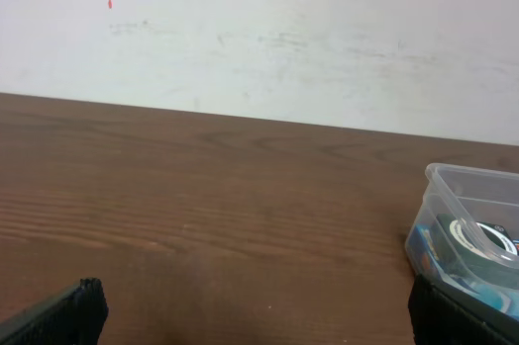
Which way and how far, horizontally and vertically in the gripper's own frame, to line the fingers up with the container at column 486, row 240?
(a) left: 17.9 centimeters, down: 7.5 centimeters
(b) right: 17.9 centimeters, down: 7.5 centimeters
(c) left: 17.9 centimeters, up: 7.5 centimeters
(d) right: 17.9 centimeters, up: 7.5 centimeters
(b) right: 17.9 centimeters, down: 7.5 centimeters
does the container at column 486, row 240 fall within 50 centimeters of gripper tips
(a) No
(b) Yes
(b) Yes
